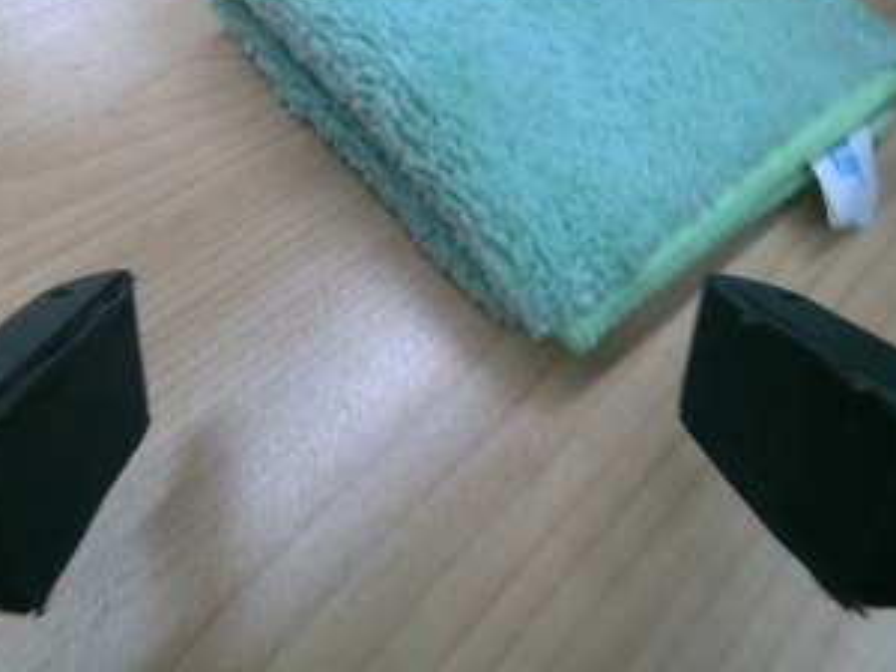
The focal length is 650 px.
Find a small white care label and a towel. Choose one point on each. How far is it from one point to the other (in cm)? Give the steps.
Small white care label: pixel (846, 165), depth ≈ 13.9 cm
Towel: pixel (577, 106), depth ≈ 12.8 cm
Offset in the image plane ≈ 6.2 cm
Depth offset = 13.9 − 12.8 = 1.1 cm
Straight-line distance = √(offset in the image plane² + depth offset²) = √(6.2² + 1.1²) = 6.3 cm
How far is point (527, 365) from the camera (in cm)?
12.9
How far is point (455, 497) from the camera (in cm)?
11.7
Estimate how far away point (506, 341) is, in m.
0.131
